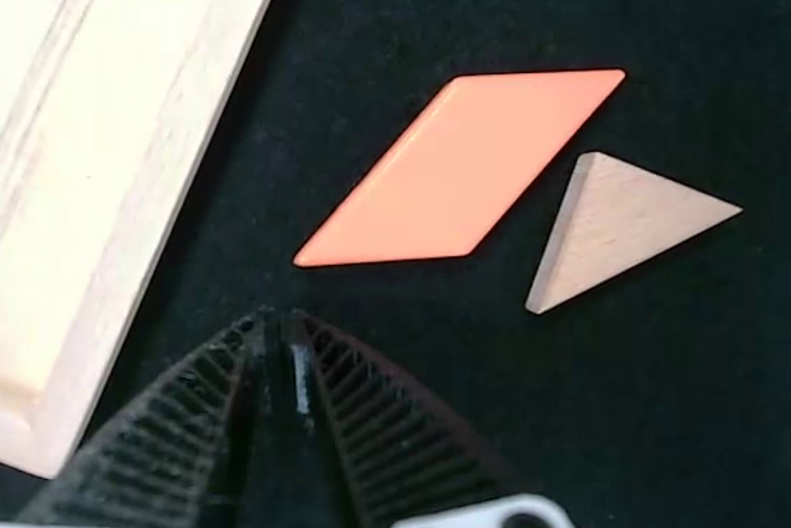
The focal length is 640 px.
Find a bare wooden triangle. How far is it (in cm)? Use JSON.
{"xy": [622, 227], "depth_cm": 13.5}
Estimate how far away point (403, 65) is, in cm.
13.4
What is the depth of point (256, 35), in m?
0.131
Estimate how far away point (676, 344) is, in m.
0.144
